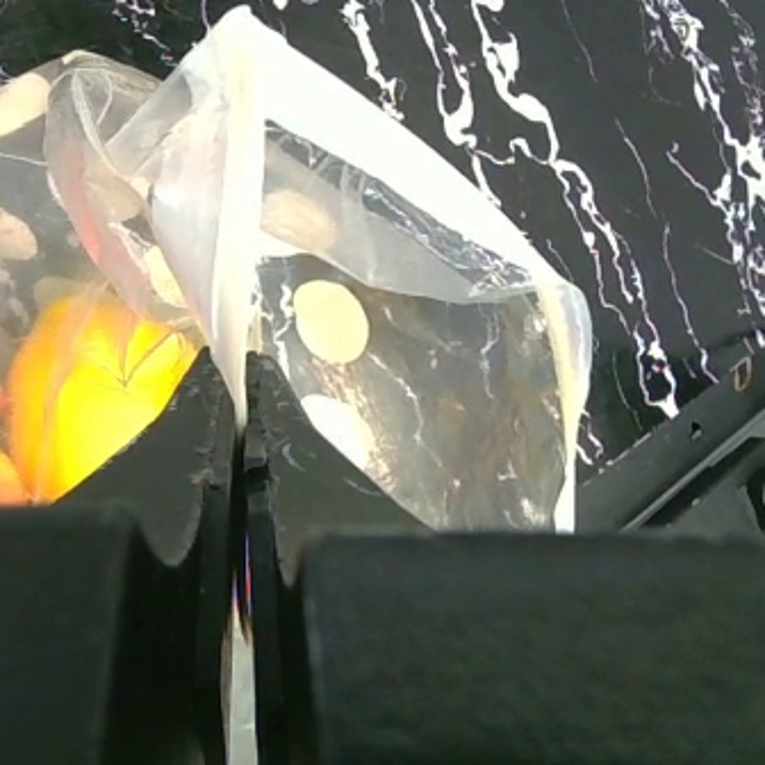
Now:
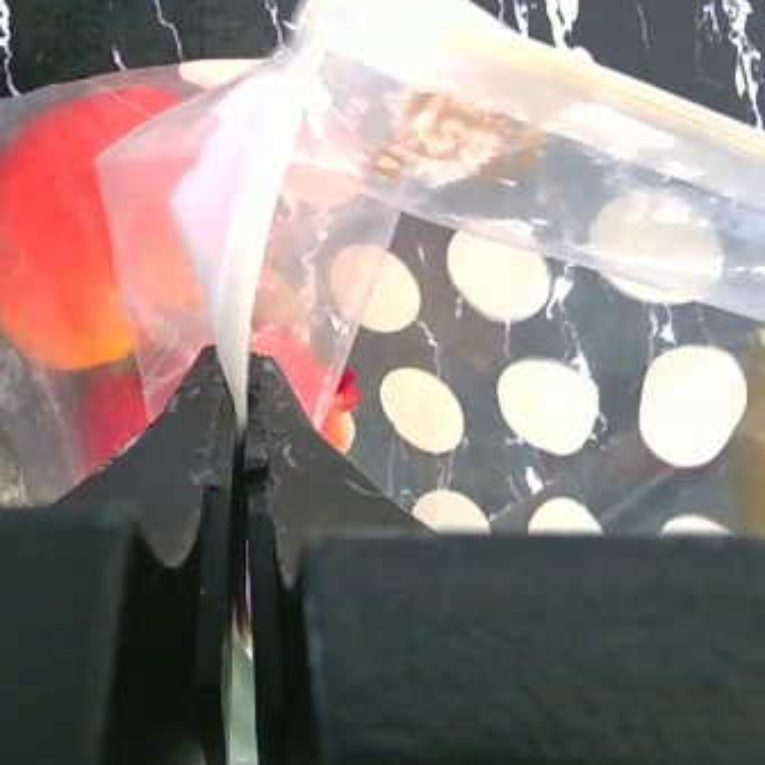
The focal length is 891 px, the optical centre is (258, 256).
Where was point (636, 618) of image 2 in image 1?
on the gripper
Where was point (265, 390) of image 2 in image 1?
on the gripper
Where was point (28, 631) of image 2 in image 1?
on the gripper
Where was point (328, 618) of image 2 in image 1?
on the gripper
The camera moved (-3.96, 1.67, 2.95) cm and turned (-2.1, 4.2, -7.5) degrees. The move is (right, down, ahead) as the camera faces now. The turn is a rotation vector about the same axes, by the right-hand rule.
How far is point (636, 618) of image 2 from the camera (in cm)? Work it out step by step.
Same point in image 1: it moves with the camera, so can't triangulate
Depth by eye ≈ 3.2 cm
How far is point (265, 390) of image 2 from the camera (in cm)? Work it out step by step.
Same point in image 1: it moves with the camera, so can't triangulate
Depth by eye ≈ 12.8 cm
